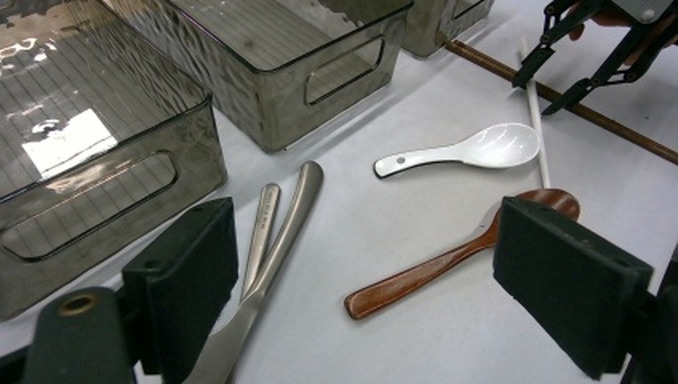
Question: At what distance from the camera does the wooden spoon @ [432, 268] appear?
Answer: Depth: 8.8 inches.

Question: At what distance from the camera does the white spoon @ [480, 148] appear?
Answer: Depth: 10.9 inches.

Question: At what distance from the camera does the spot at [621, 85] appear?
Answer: Depth: 14.4 inches.

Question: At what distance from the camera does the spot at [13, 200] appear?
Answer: Depth: 5.7 inches.

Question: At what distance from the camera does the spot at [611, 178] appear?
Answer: Depth: 11.4 inches.

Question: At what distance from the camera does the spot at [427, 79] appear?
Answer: Depth: 13.5 inches.

